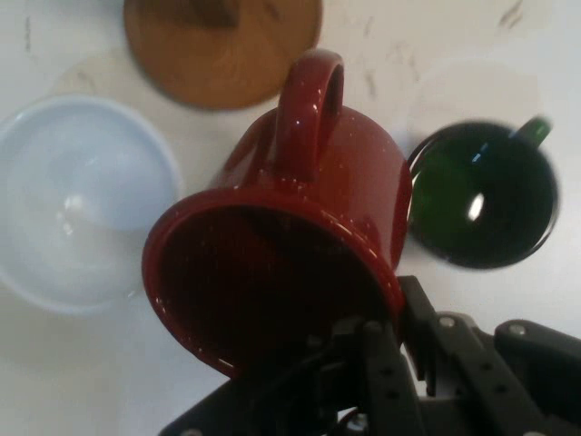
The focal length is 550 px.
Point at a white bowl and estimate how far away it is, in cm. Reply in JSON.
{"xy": [89, 177], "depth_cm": 41.8}
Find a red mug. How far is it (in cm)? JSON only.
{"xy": [283, 252], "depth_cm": 23.2}
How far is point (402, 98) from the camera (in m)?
0.404
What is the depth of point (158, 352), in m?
0.420
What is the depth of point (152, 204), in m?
0.417
